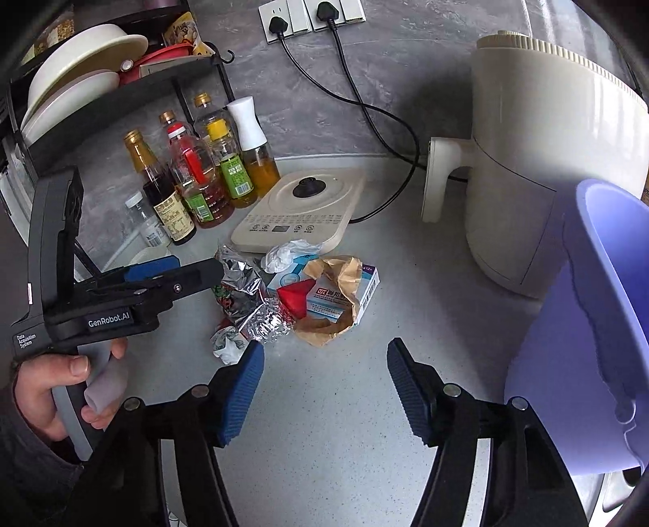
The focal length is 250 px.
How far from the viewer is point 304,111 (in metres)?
0.384

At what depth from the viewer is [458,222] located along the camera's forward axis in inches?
12.28

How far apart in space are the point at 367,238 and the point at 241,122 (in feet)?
1.008

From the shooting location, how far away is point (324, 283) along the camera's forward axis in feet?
0.833

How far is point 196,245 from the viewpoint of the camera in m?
0.420

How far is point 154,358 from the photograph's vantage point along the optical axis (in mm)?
263

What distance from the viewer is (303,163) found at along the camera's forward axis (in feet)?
1.524

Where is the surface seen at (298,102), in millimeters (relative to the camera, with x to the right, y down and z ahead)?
(-47, -320, 373)

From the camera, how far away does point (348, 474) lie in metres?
0.151

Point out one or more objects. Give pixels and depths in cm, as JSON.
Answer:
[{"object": "brown paper", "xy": [349, 273], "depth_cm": 20.2}]

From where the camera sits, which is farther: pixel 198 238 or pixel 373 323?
pixel 198 238

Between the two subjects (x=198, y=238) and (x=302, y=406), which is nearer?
(x=302, y=406)

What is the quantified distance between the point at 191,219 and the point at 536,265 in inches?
21.61

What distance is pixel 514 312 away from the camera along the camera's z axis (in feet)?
0.673

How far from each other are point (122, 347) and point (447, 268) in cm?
32.2

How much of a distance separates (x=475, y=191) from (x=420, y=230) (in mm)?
108

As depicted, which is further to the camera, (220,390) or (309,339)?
(309,339)

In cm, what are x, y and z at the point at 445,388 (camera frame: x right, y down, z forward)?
(4.1, 3.8, 7.2)
